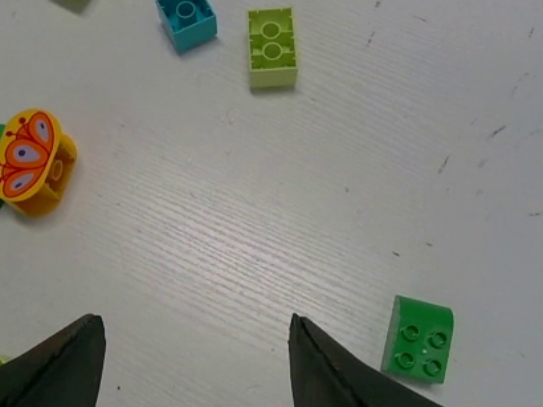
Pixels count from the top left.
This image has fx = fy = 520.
1. How far is the green lego beyond where the jaws currently end, along the gripper axis? No need to be exact.
about 8 centimeters
2. Would you say the green lego is left or right of the gripper?
right
